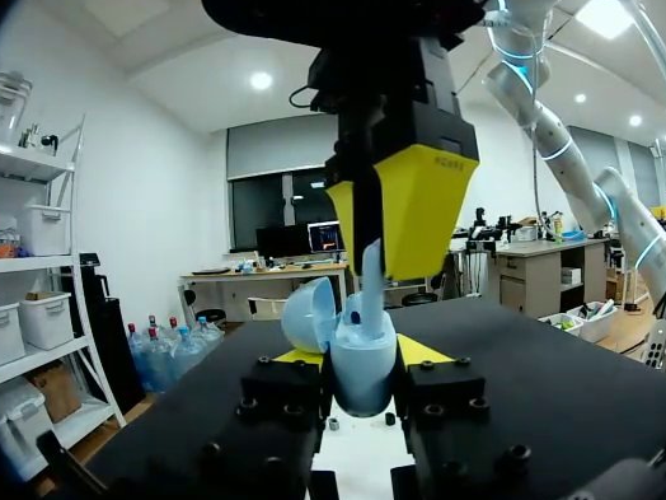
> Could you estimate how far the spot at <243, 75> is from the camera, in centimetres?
approx. 191.0 cm
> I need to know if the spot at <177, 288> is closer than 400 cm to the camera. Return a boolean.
true
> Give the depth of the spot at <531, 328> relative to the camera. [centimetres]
approx. 38.9 cm
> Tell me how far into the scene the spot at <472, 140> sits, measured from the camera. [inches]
approx. 2.6 in
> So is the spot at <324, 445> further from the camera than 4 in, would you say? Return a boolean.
true
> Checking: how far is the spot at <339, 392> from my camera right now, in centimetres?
approx. 9.0 cm
